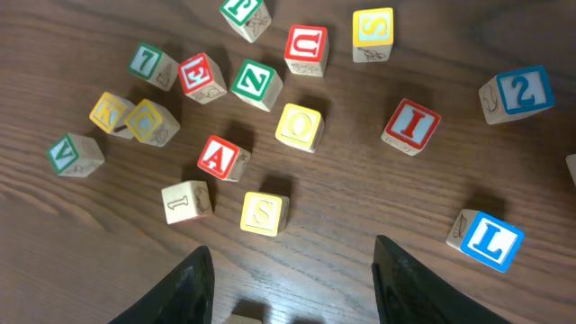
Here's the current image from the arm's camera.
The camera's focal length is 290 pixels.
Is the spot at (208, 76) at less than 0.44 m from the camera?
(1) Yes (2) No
1

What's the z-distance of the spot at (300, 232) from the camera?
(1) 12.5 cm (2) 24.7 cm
2

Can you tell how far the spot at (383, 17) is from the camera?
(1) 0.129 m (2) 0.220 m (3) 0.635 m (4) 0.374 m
2

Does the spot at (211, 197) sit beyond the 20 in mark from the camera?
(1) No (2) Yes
1

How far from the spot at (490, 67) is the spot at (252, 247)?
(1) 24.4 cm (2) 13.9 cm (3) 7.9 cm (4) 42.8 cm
1

